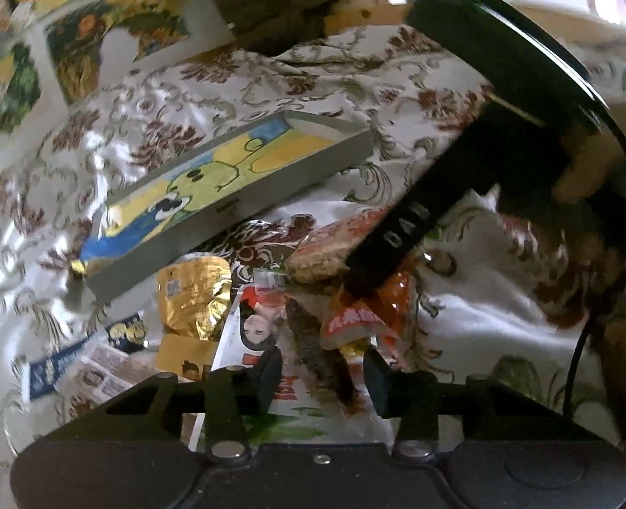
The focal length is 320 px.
The spot at (117, 232) sits deeper in the scene than the spot at (330, 215), by 85 millimeters.
The camera sees the spot at (436, 300) at a depth of 208 millimeters.
Looking through the camera, the spot at (463, 101) is about 407 millimeters away.
The z-distance from the camera to the spot at (466, 222) is 228 millimeters.
The camera is separated from the spot at (431, 288) by 221 millimeters.
